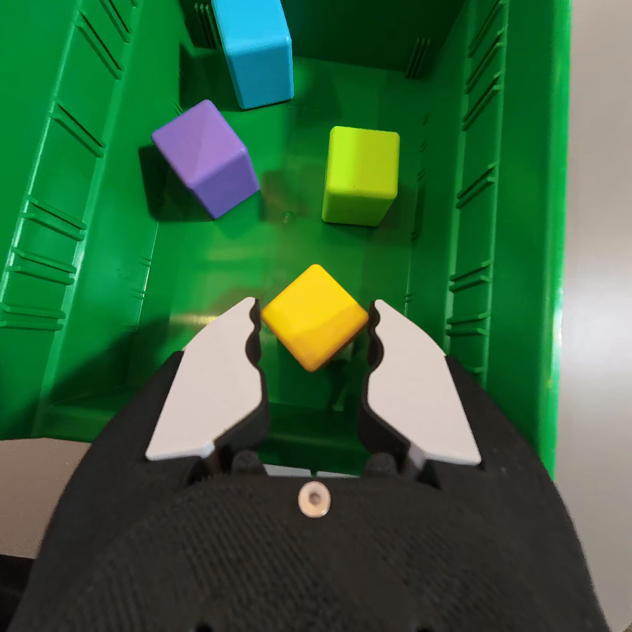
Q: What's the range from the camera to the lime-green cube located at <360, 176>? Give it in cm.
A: 15.2 cm, roughly.
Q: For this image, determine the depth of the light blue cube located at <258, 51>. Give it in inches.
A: The light blue cube located at <258, 51> sits about 6.4 in away.
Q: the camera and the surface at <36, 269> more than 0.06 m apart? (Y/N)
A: Y
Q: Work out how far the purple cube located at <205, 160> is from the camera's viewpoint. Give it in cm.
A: The depth is 15.0 cm.
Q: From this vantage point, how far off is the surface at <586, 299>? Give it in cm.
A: That's 19.6 cm.
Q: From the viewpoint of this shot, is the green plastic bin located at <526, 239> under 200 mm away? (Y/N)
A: Y
